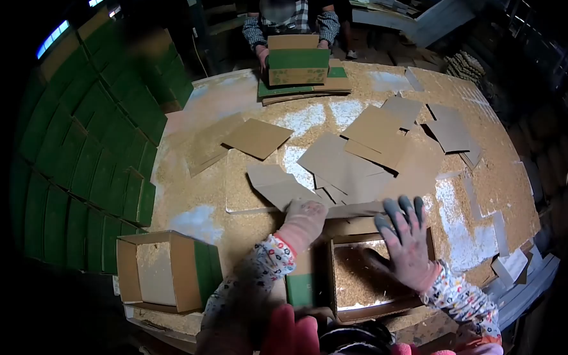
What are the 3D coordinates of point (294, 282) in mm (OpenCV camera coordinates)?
(22, 307, 520)

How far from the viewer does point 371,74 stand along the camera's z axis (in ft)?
3.231

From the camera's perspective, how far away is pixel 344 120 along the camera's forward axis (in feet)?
2.757

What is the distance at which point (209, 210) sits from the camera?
711 mm

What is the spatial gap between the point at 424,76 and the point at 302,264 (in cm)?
127.1

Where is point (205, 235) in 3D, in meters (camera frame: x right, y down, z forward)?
(-0.294, 0.207, 0.669)

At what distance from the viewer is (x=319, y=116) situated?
2.803 feet

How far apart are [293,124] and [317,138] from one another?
0.138m

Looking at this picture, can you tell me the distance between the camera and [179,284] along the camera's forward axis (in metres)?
0.358

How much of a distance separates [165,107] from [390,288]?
1348mm

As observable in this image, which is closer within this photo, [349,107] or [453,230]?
[453,230]

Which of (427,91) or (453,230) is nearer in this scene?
(453,230)

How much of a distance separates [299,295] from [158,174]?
0.816 meters

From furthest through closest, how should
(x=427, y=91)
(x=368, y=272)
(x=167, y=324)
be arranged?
(x=427, y=91) → (x=167, y=324) → (x=368, y=272)

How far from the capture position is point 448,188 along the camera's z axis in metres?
0.650

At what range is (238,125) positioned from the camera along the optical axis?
2.875ft

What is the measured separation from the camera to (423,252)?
0.773 feet

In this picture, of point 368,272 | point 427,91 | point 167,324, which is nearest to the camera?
point 368,272

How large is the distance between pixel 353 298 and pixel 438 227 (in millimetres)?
476

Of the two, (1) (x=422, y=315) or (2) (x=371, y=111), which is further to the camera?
(2) (x=371, y=111)

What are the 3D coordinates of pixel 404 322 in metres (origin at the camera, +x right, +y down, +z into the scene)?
(0.420, 0.535, 0.471)

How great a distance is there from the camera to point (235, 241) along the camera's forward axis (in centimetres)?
62.9

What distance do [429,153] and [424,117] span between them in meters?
0.253
